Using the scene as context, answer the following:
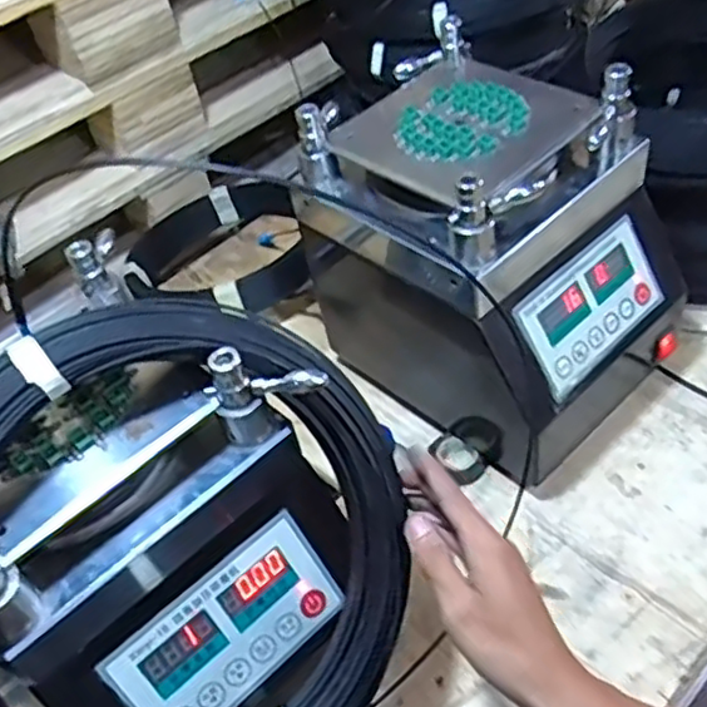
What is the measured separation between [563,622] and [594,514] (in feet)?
0.37

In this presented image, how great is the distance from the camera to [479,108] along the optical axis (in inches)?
25.70

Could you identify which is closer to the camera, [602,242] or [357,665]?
[357,665]

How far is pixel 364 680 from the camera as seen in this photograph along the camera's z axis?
1.611 feet

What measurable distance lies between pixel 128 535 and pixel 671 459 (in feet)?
1.63

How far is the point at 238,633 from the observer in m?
0.50

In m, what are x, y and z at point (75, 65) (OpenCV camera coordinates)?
(-0.324, -0.334, 0.932)

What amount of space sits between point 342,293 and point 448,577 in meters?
0.37

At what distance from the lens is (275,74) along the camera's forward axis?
3.854ft

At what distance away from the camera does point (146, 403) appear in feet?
1.61

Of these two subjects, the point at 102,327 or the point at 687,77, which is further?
the point at 687,77

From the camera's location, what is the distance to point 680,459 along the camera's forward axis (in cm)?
70.8

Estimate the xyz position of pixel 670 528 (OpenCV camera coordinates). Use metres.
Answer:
(0.278, 0.154, 0.666)

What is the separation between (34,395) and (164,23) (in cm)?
68.8

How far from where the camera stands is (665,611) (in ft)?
2.01

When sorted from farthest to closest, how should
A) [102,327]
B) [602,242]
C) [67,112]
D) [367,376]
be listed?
[67,112] → [367,376] → [602,242] → [102,327]

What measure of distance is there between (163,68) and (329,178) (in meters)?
0.43

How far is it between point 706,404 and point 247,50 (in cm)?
80.9

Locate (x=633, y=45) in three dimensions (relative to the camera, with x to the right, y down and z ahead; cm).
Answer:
(35.9, -39.2, 101.5)

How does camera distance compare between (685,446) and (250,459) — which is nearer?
(250,459)

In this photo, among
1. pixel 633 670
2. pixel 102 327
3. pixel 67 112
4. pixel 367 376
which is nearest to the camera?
pixel 102 327

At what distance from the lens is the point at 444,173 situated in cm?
60.6

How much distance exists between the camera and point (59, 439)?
467 mm
